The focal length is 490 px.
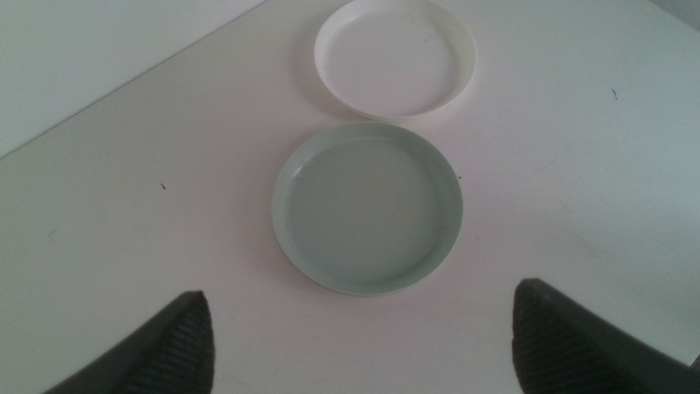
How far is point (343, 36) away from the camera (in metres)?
0.666

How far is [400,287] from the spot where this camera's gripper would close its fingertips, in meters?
0.352

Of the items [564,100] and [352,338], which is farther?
[564,100]

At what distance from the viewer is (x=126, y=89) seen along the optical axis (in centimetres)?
60.5

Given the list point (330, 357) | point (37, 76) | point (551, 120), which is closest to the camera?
point (330, 357)

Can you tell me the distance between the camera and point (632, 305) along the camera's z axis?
467 mm

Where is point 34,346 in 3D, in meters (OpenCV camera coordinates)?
(-0.286, 0.136, 0.451)

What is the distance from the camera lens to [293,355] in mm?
445

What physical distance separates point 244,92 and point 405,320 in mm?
343

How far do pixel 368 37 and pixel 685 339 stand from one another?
1.616ft

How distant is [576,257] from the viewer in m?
0.490

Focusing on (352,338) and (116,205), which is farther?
(116,205)

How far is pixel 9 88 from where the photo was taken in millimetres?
478

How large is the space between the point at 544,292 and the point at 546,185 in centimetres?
45.8

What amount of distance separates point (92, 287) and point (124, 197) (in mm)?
104

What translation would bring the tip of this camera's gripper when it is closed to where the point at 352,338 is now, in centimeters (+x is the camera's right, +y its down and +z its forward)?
(-0.1, 9.8, 33.3)

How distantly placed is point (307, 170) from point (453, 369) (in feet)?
0.844

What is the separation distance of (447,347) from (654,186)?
29.1cm

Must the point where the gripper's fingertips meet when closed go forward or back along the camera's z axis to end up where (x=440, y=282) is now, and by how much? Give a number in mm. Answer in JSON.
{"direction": "forward", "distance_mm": 358}

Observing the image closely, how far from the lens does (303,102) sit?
60.9cm

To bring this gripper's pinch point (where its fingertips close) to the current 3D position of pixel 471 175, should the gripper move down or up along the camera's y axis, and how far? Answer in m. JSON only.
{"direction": "up", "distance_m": 0.055}

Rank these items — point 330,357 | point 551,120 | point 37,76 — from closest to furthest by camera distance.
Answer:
point 330,357 < point 37,76 < point 551,120

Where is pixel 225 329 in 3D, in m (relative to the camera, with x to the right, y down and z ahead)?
(-0.114, 0.122, 0.457)

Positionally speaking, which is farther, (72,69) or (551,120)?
(551,120)

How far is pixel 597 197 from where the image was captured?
1.721 feet

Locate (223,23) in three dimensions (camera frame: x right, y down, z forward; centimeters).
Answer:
(-16.1, -22.3, 63.8)

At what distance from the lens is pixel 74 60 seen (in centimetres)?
50.9
